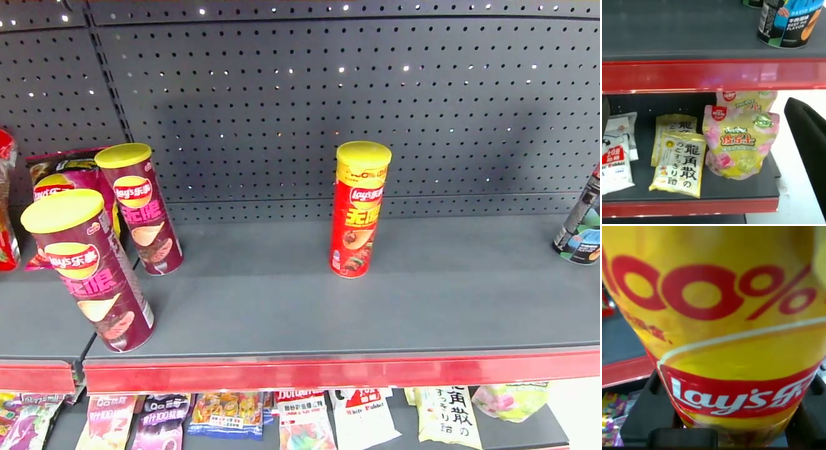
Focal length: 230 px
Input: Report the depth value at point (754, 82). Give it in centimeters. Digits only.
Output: 29.3
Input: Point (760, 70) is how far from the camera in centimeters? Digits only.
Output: 28.8
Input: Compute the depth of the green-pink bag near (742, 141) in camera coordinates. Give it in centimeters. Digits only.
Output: 55.9
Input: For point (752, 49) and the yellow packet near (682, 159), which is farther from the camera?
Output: yellow packet near (682, 159)
